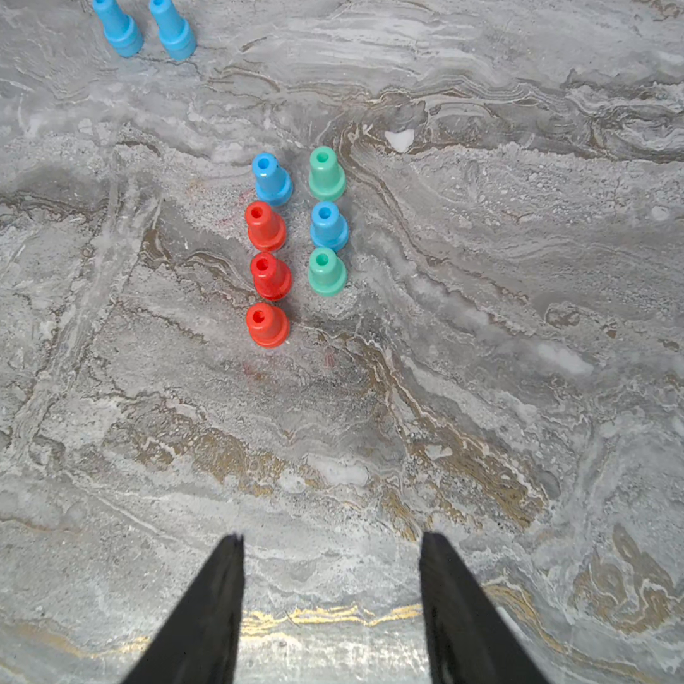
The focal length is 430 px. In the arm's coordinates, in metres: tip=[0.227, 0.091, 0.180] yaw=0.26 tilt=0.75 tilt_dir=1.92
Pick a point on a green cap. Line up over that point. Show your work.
Green cap: pixel (326, 270)
Where the gripper would land: (361, 493)
Offset right in the image ≈ -0.018 m
Offset up in the image ≈ 0.122 m
Image right, in the arm's axes = (cos(yaw), sin(yaw)) = (cos(0.26), sin(0.26)) = (0.966, 0.257)
Image up, in the arm's axes = (-sin(yaw), cos(yaw)) = (-0.257, 0.966)
Move = offset right × image right + offset up × image up = -0.018 × (0.966, 0.257) + 0.122 × (-0.257, 0.966) = (-0.049, 0.113) m
New position = tip + move = (0.227, 0.091) + (-0.049, 0.113) = (0.178, 0.204) m
Distance to move = √((-0.049)² + 0.113²) = 0.123 m
Lined up already (within 0.02 m)? 0.123 ≥ 0.02, so no
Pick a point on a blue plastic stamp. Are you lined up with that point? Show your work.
Blue plastic stamp: pixel (120, 28)
Where the gripper would land: (361, 493)
Offset right in the image ≈ -0.184 m
Offset up in the image ≈ 0.320 m
Image right, in the arm's axes = (cos(yaw), sin(yaw)) = (cos(0.26), sin(0.26)) = (0.966, 0.257)
Image up, in the arm's axes = (-sin(yaw), cos(yaw)) = (-0.257, 0.966)
Move = offset right × image right + offset up × image up = -0.184 × (0.966, 0.257) + 0.320 × (-0.257, 0.966) = (-0.260, 0.262) m
New position = tip + move = (0.227, 0.091) + (-0.260, 0.262) = (-0.033, 0.353) m
Distance to move = √((-0.260)² + 0.262²) = 0.369 m
Lined up (within 0.02 m)? 0.369 ≥ 0.02, so no
